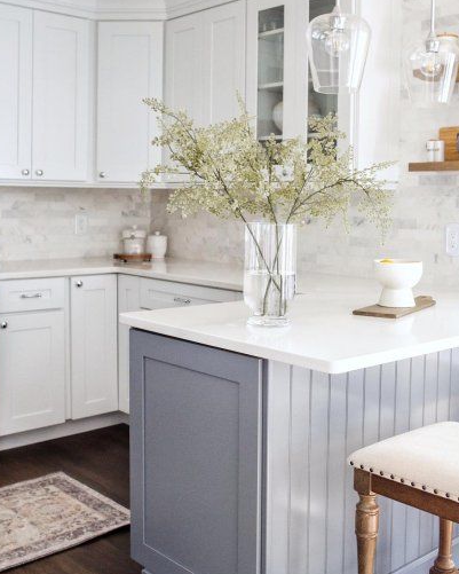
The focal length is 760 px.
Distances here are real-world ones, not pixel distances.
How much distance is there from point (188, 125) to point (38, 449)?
2.39 m

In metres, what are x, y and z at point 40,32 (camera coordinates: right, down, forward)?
(-1.01, -1.36, 4.04)

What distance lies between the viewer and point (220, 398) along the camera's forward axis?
2.05 m

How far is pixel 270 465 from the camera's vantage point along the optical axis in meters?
1.95

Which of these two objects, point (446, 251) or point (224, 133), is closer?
point (224, 133)

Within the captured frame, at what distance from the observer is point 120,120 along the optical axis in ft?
13.9

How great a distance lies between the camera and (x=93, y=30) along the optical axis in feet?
13.9

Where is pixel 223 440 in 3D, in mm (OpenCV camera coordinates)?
(-15, 410, 2057)

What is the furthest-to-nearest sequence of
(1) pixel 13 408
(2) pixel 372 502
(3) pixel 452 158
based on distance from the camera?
(1) pixel 13 408 > (3) pixel 452 158 > (2) pixel 372 502

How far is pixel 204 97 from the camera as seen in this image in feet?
13.0

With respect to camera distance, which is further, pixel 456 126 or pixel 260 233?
pixel 456 126

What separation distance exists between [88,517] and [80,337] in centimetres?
119

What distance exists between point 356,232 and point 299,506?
1828mm

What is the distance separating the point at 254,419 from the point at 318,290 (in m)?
1.22

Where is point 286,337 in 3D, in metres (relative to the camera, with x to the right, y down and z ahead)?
(0.15, 0.13, 1.99)

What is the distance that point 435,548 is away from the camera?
101 inches

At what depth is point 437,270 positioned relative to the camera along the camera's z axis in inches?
129

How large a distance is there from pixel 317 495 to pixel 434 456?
0.44 m

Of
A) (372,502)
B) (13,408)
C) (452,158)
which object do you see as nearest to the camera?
(372,502)

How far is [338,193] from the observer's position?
213cm

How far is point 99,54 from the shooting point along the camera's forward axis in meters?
4.23

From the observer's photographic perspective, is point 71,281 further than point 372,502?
Yes

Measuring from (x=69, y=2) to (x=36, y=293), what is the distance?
63.2 inches
